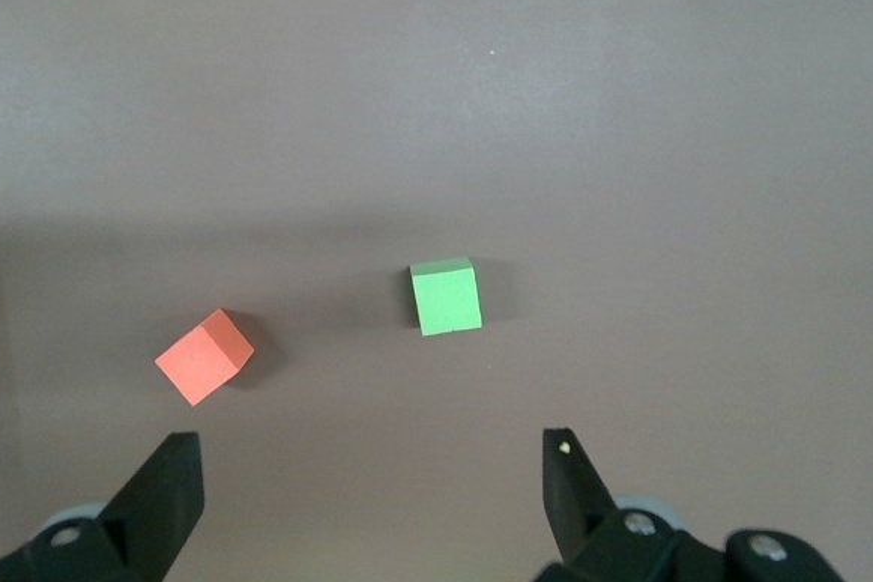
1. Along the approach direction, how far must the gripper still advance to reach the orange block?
39.1 cm
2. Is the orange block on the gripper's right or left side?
Left
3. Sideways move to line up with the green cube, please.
4.8 cm to the right
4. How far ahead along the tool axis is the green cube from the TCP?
38.8 cm
